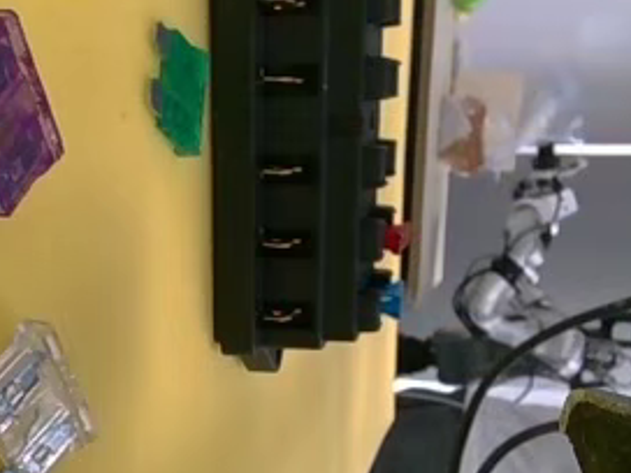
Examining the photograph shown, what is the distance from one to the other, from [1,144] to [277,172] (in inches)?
3.85

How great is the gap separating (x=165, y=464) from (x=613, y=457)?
89 mm

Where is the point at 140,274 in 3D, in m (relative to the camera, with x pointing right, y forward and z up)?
(-0.029, 0.145, -0.006)

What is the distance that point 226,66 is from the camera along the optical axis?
0.593ft

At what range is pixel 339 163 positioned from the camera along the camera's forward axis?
18.7 centimetres

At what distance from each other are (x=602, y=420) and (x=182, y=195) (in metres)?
0.09

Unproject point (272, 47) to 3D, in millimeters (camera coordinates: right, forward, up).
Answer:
(-10, 185, 38)

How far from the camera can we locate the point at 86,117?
0.12 metres

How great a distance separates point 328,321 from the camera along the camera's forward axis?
0.19 metres

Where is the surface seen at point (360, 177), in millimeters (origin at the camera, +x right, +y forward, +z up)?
(8, 189, 12)

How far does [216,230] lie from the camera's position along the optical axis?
18.6 centimetres

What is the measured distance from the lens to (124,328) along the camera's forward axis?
0.14m

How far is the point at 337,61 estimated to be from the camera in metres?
0.19

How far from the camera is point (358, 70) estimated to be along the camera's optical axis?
0.19m

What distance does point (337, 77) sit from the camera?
0.611 feet
